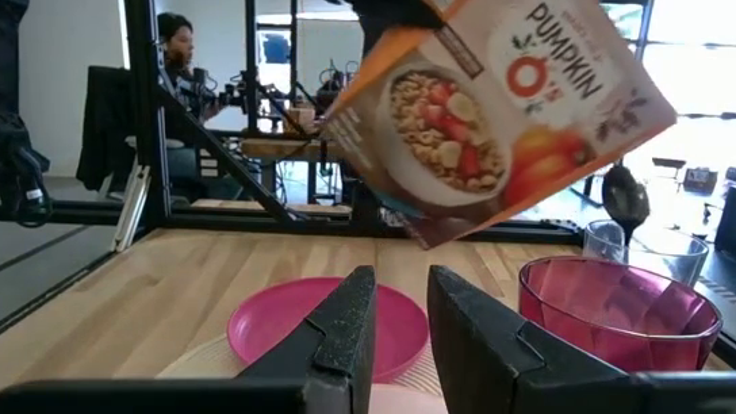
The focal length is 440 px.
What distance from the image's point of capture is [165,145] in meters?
0.726

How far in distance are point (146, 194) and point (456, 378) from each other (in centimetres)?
73.4

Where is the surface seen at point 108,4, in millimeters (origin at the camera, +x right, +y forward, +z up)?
(-2300, 3897, 1795)

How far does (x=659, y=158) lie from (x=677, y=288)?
487.3cm

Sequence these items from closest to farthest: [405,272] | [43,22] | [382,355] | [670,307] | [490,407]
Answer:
[490,407] → [670,307] → [382,355] → [405,272] → [43,22]

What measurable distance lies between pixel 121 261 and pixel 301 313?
306 mm

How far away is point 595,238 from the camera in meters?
0.361

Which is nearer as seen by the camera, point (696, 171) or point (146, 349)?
point (146, 349)

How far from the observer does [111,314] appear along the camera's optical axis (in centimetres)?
47.2

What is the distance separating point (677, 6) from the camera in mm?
4164

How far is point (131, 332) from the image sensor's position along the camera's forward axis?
1.440 ft

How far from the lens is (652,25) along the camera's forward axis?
4.230 metres

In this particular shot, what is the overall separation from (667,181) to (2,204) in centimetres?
487.1

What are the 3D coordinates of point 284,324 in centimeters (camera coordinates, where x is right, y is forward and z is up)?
(-8.7, 45.8, -12.3)

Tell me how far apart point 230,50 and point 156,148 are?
400.8 cm

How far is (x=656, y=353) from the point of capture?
6.94 inches

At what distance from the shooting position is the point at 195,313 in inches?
19.03

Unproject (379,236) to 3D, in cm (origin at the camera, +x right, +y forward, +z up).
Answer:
(2.0, 75.5, -5.0)

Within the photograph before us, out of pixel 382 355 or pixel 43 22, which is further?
pixel 43 22

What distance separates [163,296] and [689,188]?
4831mm

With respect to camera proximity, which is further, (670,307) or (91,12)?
(91,12)

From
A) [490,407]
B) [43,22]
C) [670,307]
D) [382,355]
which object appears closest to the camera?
[490,407]

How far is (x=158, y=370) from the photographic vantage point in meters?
0.384
